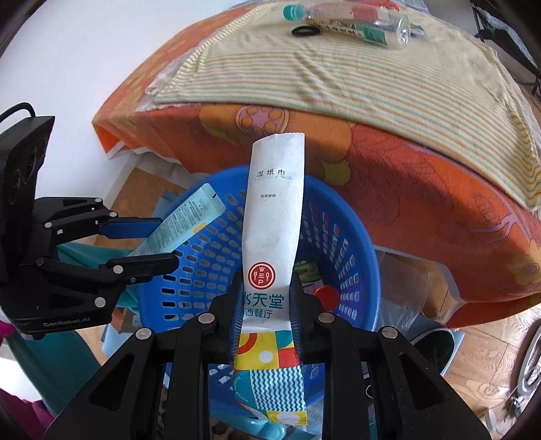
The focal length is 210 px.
Could you estimate how far pixel (403,181) is from the camera, in metres? Number only.
Answer: 0.126
Range to pixel (274,115), in metres? Number only.
Answer: 0.164
Pixel (311,307) or pixel (163,138): which one is nearer the camera?
Answer: pixel (311,307)
Could you tell me how far apart pixel (275,385) and pixel (311,307) really are, in metres? Number only.
Answer: 0.050
Of pixel (418,110) and pixel (275,385), which lies nearer to the camera?
Answer: pixel (275,385)
What distance is pixel (307,71) from the camera at, in metres? Number only.
Answer: 0.168
